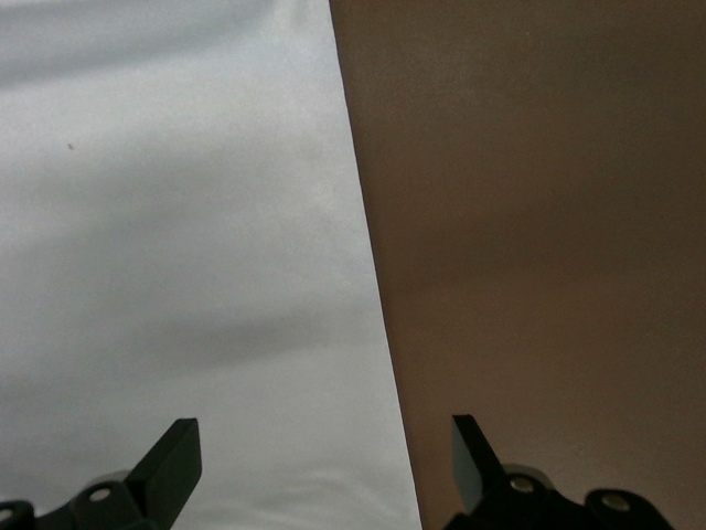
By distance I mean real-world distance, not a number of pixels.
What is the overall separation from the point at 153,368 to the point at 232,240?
101 millimetres

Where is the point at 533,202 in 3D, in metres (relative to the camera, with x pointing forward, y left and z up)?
(0.263, -0.110, 0.040)

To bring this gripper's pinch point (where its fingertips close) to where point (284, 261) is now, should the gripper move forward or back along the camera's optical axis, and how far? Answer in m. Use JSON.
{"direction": "forward", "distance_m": 0.094}

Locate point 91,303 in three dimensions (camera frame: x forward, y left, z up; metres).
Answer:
(0.255, 0.159, -0.022)

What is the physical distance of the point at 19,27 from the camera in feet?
0.681

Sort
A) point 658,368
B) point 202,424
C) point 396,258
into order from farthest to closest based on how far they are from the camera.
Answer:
point 658,368
point 202,424
point 396,258

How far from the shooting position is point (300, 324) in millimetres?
272

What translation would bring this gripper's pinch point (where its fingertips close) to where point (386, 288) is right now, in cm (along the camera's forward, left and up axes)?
(10.8, -3.0, 4.6)

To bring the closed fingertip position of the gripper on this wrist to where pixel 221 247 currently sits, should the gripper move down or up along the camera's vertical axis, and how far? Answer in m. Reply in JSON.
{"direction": "up", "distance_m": 0.071}

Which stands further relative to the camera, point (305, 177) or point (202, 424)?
point (202, 424)

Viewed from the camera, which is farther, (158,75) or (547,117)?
(547,117)

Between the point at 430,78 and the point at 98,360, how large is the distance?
262mm

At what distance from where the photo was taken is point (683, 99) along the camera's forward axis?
25.2cm

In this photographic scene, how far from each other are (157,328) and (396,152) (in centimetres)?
18.1

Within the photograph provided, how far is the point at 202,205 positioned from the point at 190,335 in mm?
83

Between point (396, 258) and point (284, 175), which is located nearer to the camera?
point (284, 175)

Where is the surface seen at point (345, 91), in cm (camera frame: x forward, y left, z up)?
(23.3, 0.5, 9.6)

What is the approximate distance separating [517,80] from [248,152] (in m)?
0.157

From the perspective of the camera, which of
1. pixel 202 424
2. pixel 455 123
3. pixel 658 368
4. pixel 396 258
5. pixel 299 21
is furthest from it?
pixel 658 368

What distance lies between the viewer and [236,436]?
0.294 m

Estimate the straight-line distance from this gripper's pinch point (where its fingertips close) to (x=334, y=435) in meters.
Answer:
0.151

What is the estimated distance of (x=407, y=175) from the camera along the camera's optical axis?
251mm

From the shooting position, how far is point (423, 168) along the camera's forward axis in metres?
0.250

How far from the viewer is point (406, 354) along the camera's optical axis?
0.289 m

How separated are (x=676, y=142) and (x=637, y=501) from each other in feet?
0.817

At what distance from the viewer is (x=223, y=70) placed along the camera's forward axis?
222mm

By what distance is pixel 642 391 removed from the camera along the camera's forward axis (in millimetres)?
319
